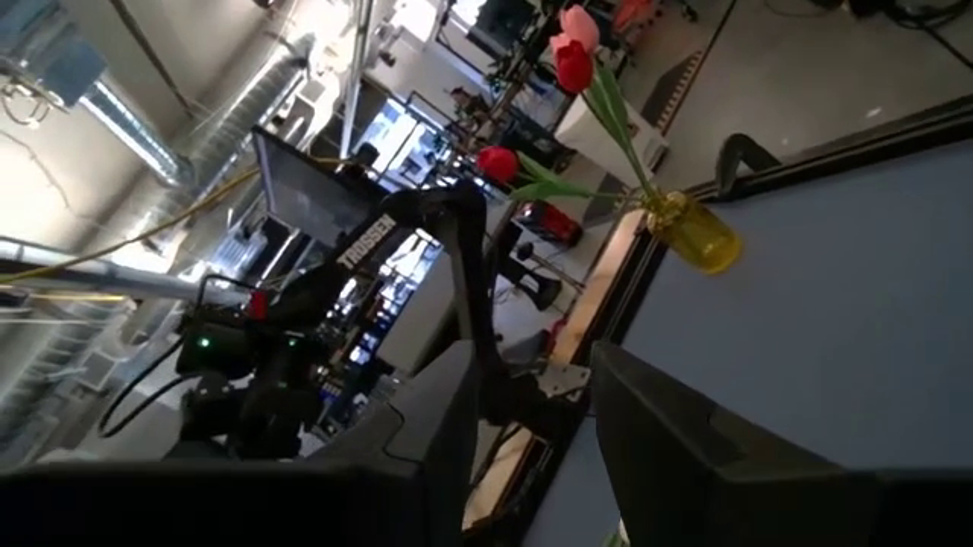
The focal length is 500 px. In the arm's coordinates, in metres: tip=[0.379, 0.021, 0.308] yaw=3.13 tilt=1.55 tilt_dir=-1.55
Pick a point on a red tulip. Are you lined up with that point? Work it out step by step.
Red tulip: at (572, 60)
Going straight down, the gripper lands: below the image
Offset right in the image: about 0.091 m
Offset up in the image: about 0.405 m
Image right, in the arm's axes = (cos(yaw), sin(yaw)) = (cos(3.13), sin(3.13)) = (-1.000, 0.012)
Image up, in the arm's axes = (-sin(yaw), cos(yaw)) = (-0.012, -1.000)
Move = offset right * image right + offset up * image up = 0.091 * (-1.000, 0.012) + 0.405 * (-0.012, -1.000) = (-0.096, -0.404) m
Target = tip + move = (0.379, 0.021) + (-0.096, -0.404) = (0.283, -0.383) m
Length of the move = sqrt((-0.096)^2 + (-0.404)^2) = 0.415 m
Lined up (within 0.02 m)? 0.415 >= 0.02, so no
